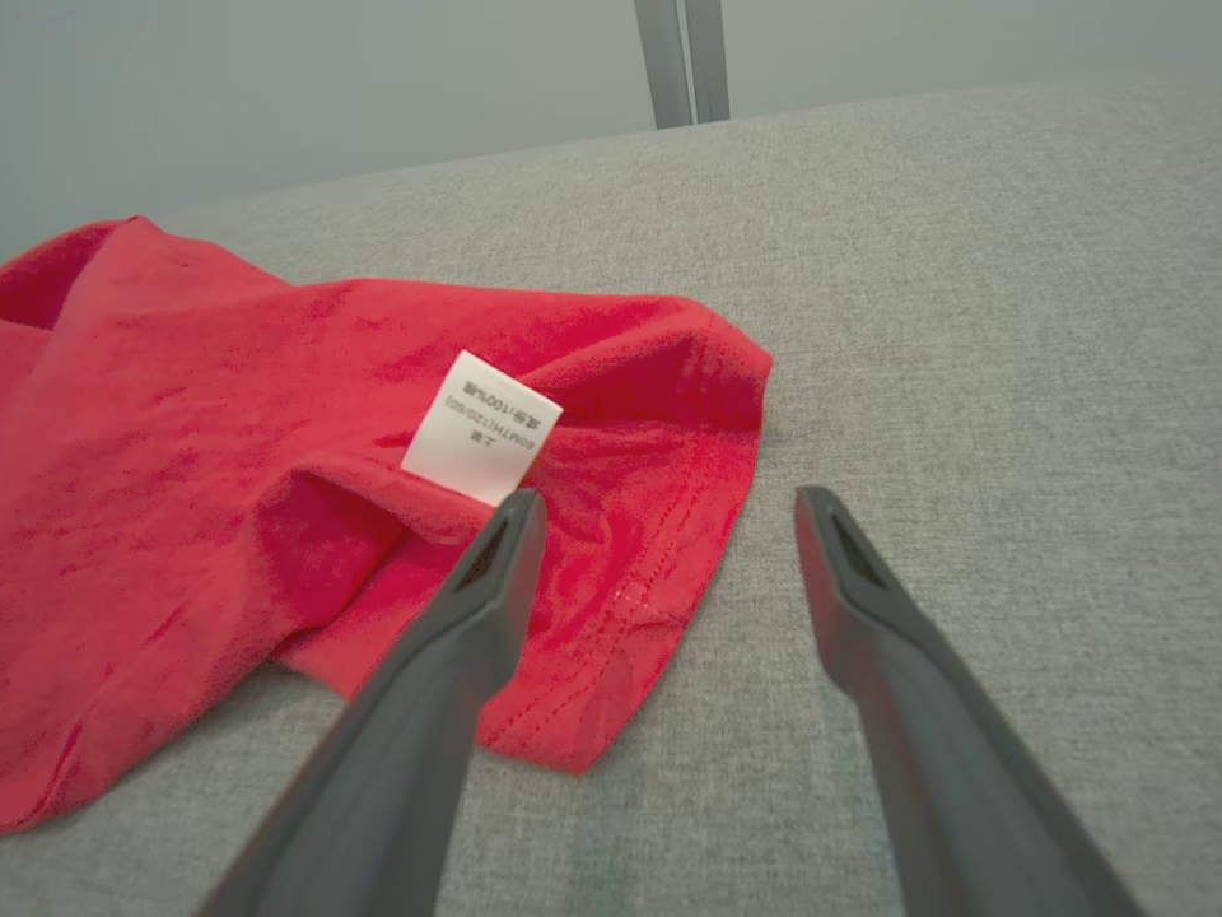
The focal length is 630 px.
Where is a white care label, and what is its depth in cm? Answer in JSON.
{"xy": [490, 418], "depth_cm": 14.2}
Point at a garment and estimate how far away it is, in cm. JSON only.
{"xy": [134, 517], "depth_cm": 16.0}
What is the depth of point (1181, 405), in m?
0.158
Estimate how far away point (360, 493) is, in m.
0.137
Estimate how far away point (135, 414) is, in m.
0.167
